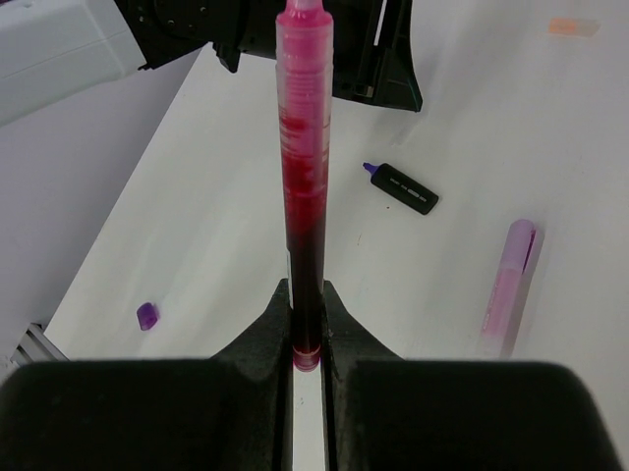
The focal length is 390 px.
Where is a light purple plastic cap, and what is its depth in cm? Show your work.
Location: (521, 235)
Endpoints: (511, 268), (525, 219)
Apparent size = sqrt((525 - 511)**2 + (268 - 219)**2) = 51 px
True size ~ 4.3 cm
Distance = focal length * true size / apparent size = 390 * 4.3 / 51 = 32.9 cm
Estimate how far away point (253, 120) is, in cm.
59.9
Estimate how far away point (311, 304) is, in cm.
10.5
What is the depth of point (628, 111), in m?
0.325
